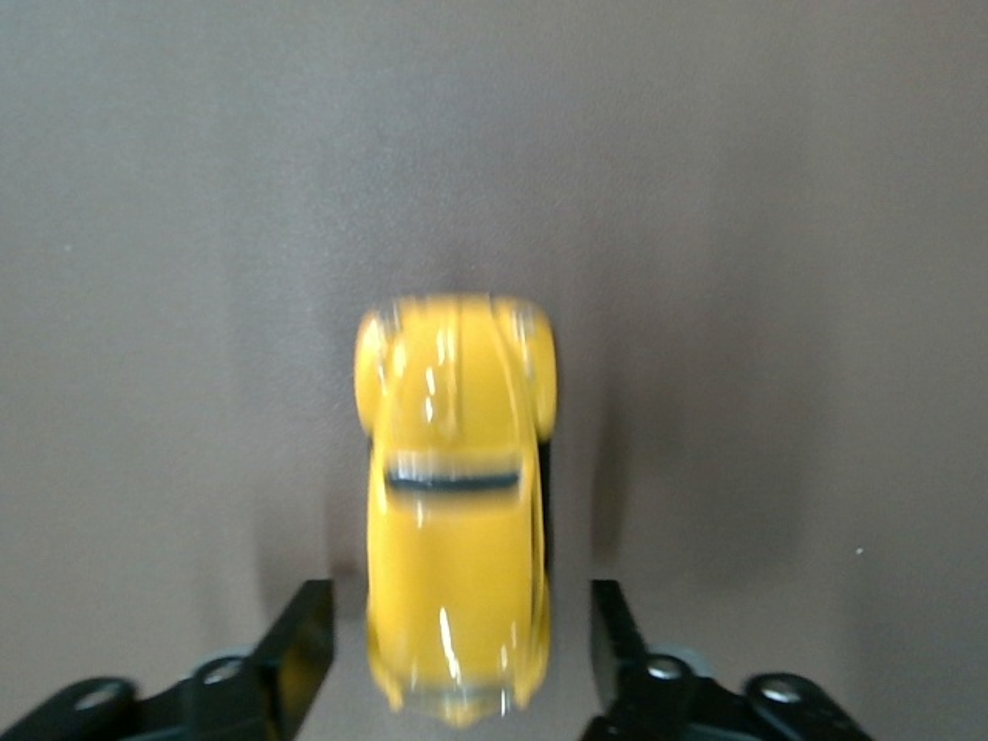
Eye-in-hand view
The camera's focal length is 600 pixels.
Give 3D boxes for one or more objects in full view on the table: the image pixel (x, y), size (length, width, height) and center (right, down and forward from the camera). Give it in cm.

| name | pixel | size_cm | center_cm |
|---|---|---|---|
| yellow toy car | [456, 394] | [8.5, 4.1, 4.3] | [-0.9, 2.7, 13.3] |

